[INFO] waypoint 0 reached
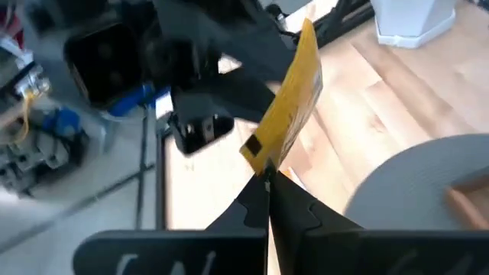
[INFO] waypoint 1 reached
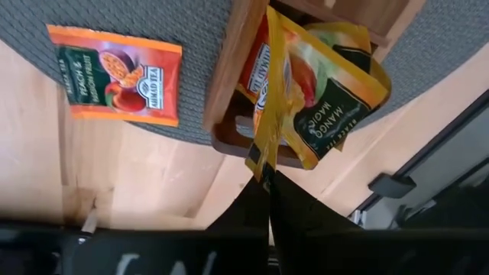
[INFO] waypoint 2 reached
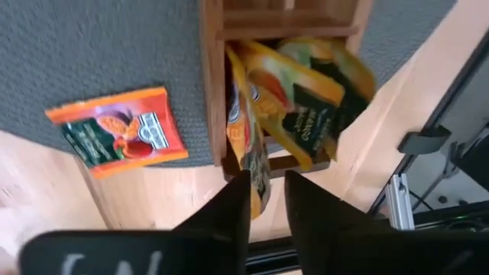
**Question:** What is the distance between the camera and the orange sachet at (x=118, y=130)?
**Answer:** 0.18 m.

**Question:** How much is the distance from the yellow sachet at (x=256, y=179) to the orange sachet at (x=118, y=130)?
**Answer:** 0.12 m.

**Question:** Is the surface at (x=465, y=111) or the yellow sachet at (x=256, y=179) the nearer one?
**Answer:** The yellow sachet at (x=256, y=179).

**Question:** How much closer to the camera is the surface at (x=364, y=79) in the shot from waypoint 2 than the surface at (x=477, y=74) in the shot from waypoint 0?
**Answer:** 0.27 m.

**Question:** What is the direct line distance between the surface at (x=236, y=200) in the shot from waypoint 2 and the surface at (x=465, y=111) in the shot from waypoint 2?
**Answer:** 0.31 m.

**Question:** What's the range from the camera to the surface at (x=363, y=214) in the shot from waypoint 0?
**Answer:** 0.36 m.

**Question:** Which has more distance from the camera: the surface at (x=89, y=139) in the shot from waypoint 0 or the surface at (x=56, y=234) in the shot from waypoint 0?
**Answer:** The surface at (x=89, y=139) in the shot from waypoint 0.

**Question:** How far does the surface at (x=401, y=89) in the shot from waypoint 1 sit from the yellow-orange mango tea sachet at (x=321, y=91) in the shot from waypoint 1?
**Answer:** 0.14 m.

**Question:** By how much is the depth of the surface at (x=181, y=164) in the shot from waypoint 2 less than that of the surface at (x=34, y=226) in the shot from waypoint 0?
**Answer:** 2.30 m.

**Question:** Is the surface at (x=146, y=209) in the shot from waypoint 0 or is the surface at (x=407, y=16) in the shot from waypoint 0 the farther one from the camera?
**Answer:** The surface at (x=146, y=209) in the shot from waypoint 0.

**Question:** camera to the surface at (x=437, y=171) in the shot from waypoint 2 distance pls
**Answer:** 0.33 m.

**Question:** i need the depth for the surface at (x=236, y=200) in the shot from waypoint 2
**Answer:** 0.08 m.

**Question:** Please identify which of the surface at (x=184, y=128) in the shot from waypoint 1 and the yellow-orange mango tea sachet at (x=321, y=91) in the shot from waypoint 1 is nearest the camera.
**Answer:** The yellow-orange mango tea sachet at (x=321, y=91) in the shot from waypoint 1.

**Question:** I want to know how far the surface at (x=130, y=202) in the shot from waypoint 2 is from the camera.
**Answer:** 0.23 m.

